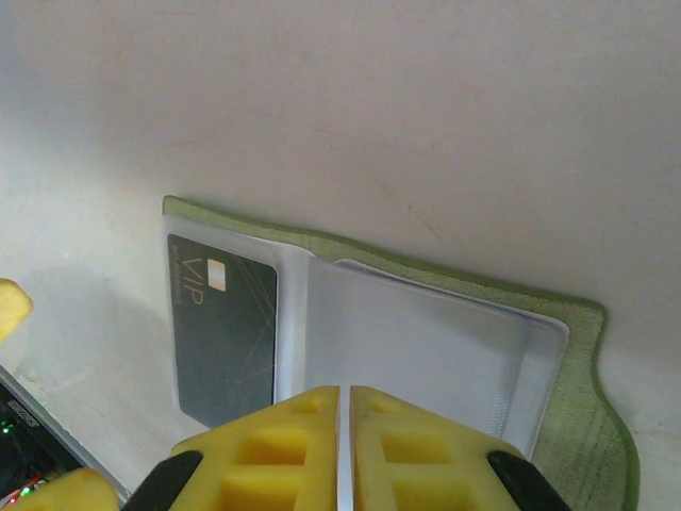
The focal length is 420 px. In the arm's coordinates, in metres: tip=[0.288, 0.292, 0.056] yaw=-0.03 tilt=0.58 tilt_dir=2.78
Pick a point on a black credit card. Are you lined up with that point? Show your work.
Black credit card: pixel (223, 292)
Where the gripper would land: (413, 336)
Gap right in the image ≈ -0.074 m
Gap up in the image ≈ 0.001 m
Image right, in the arm's axes = (cos(yaw), sin(yaw)) = (cos(-0.03), sin(-0.03)) = (1.000, -0.030)
Image up, in the arm's axes = (-sin(yaw), cos(yaw)) = (0.030, 1.000)
Move = gap right * image right + gap up * image up = -0.074 * (1.000, -0.030) + 0.001 * (0.030, 1.000) = (-0.074, 0.003) m
New position = tip + move = (0.288, 0.292) + (-0.074, 0.003) = (0.214, 0.295) m
Length of the move = sqrt((-0.074)^2 + 0.003^2) = 0.074 m
Lined up (within 0.02 m)? 0.074 >= 0.02, so no
